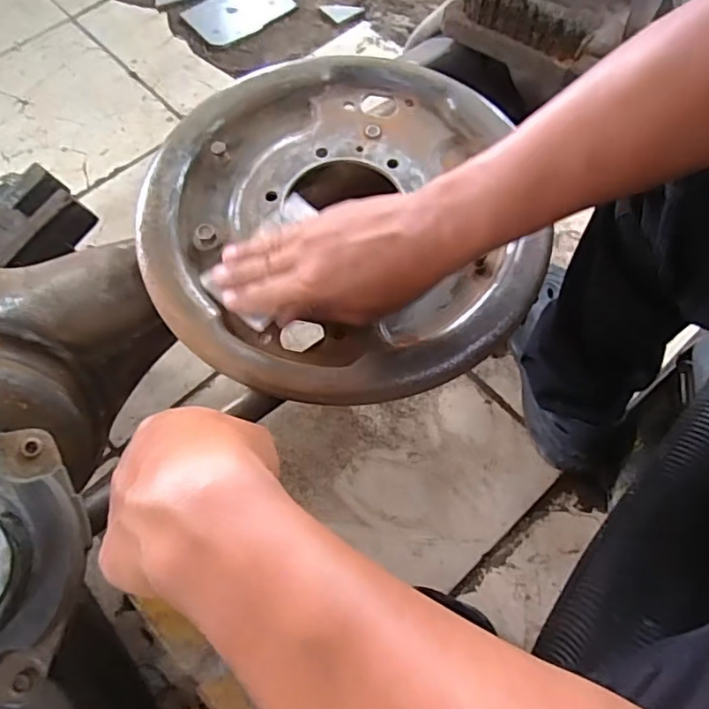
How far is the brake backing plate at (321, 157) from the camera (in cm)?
42.3
